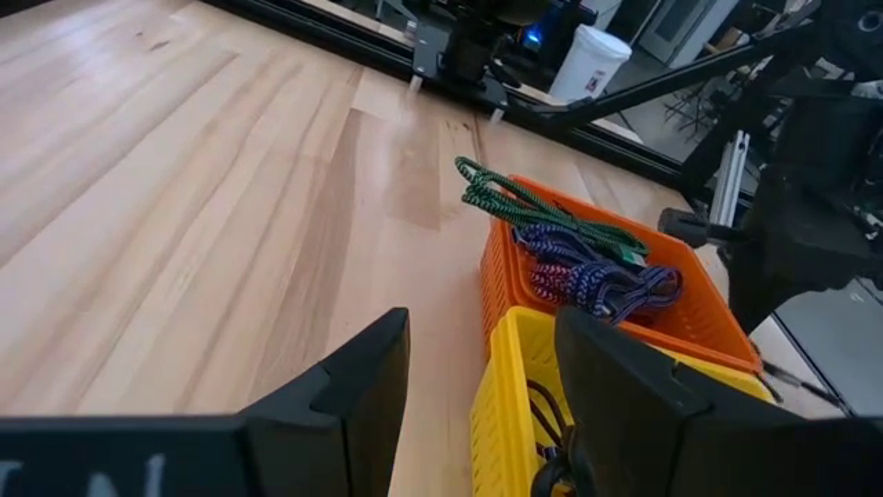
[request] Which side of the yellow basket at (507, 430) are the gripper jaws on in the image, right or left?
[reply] Left.
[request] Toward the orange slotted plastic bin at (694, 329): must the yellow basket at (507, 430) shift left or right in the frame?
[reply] Right.
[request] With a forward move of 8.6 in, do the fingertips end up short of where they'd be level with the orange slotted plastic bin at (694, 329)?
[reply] No.
